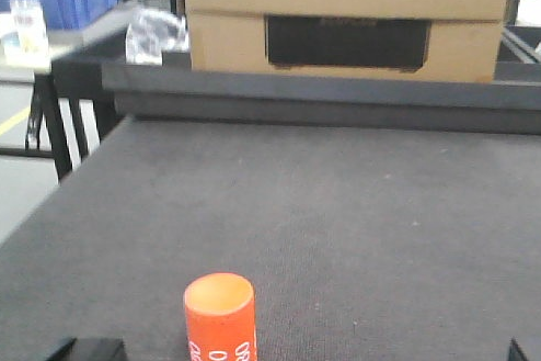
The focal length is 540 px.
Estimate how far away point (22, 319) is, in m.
0.454
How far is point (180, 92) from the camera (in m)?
0.822
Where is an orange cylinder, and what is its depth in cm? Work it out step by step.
Pixel: (219, 300)
Edges: (189, 340), (255, 335)
Apparent size = sqrt((255 - 189)^2 + (340 - 335)^2) = 66 px
Real size ≈ 4.4 cm
Distance from the camera = focal length * real size / apparent size = 540 * 4.4 / 66 = 36.0 cm
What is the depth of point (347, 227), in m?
0.588
